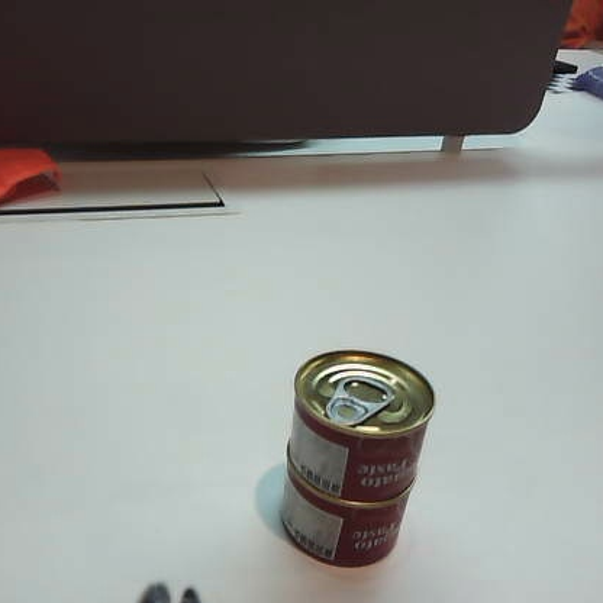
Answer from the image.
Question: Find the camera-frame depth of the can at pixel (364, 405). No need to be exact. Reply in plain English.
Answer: Measured from the camera, the can at pixel (364, 405) is 25 centimetres away.

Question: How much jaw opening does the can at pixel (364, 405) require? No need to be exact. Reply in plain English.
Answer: The true width of the can at pixel (364, 405) is 5 centimetres.

